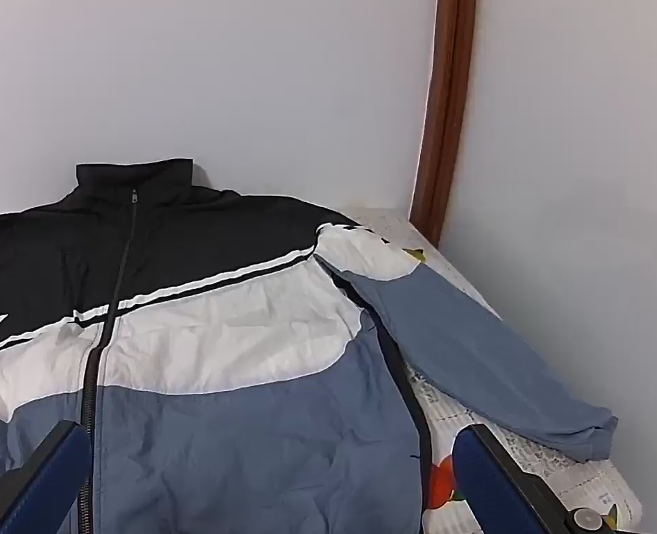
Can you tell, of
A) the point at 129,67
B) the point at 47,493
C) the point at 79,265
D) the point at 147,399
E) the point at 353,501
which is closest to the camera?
the point at 47,493

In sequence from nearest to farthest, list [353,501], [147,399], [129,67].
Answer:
[353,501], [147,399], [129,67]

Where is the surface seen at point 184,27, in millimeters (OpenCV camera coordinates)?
(-215, -390, 581)

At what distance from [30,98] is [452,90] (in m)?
0.732

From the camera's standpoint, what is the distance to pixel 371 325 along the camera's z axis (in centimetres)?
44.6

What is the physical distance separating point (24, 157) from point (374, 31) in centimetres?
64.7

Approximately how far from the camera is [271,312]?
1.598ft

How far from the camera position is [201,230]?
0.636 m

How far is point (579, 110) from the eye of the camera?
18.85 inches

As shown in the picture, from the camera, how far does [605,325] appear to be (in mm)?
468

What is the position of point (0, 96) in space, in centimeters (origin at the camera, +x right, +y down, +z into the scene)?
(-53.2, -30.6, 52.0)

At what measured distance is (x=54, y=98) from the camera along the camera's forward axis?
56.0cm

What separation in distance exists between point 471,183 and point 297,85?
34.5 centimetres

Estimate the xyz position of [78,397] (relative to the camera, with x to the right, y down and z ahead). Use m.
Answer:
(-0.210, 0.110, 0.307)

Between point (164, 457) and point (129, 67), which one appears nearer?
point (164, 457)

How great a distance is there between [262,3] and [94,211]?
1.451 feet

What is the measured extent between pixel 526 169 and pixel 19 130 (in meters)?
0.824

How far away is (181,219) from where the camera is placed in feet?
2.133

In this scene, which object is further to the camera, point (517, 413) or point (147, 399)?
point (517, 413)

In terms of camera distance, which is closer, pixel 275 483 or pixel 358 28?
pixel 275 483

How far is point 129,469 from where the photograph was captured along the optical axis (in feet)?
0.870

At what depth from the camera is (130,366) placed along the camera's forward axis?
35.4 cm

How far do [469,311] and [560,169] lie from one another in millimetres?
243
